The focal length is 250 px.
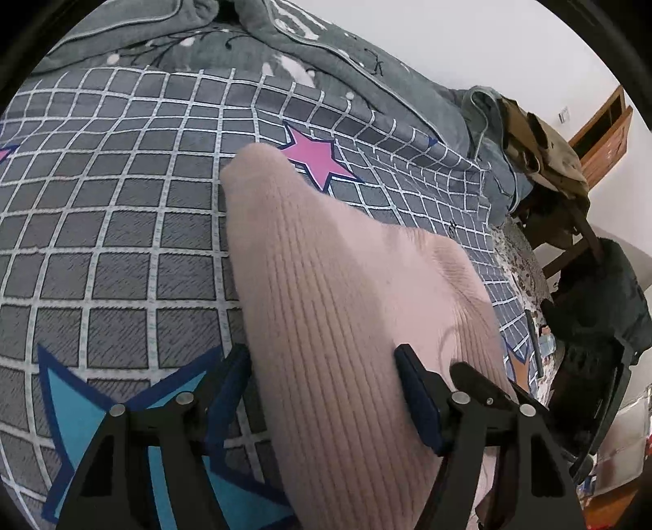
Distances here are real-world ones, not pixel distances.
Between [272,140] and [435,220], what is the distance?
26.1cm

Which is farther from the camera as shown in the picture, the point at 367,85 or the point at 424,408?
the point at 367,85

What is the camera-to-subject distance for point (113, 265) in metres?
0.113

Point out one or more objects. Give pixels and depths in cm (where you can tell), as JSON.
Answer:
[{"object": "blue star", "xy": [82, 403]}, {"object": "grey checked bedsheet", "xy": [122, 244], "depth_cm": 12.2}, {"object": "pink ribbed knit garment", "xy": [334, 294], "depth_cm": 11.0}, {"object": "dark bag", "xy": [602, 301]}, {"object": "grey quilt", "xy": [285, 36]}]

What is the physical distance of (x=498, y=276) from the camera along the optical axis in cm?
40.1

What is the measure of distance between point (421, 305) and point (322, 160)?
0.706 feet

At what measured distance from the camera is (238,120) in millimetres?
238

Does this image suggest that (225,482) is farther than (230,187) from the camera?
No

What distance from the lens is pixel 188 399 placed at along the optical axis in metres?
0.070

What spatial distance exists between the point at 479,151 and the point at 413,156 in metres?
0.218

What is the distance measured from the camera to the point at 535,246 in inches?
24.74

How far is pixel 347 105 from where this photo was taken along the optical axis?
0.293 metres

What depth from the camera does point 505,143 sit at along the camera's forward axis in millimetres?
421

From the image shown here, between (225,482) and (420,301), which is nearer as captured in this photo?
(225,482)

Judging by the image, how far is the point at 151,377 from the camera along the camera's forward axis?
98 millimetres

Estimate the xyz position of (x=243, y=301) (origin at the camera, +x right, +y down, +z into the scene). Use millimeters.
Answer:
(-40, 9, 121)

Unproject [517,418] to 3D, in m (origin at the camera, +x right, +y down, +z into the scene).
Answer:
(0.072, 0.050, 0.061)

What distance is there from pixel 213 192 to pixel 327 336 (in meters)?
0.155
